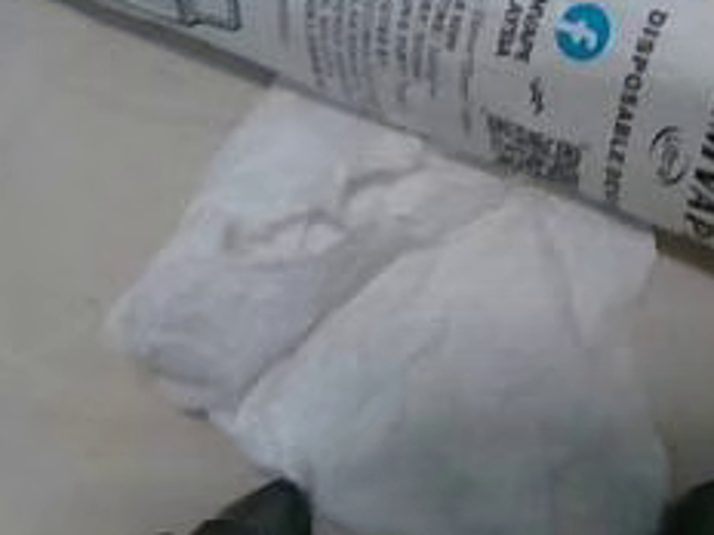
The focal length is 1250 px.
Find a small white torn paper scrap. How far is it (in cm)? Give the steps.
Pixel: (389, 318)
Endpoints: (176, 400), (637, 385)
Span in pixels = sqrt((637 - 176)**2 + (400 - 385)**2) = 461 px
Real span ~ 4.2 cm
Distance = focal length * real span / span in pixels = 1250 * 4.2 / 461 = 11.4 cm
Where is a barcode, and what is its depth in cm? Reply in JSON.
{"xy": [530, 152], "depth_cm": 11.3}
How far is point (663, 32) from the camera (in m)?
0.104
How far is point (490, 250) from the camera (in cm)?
11.3
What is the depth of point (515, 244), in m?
0.113
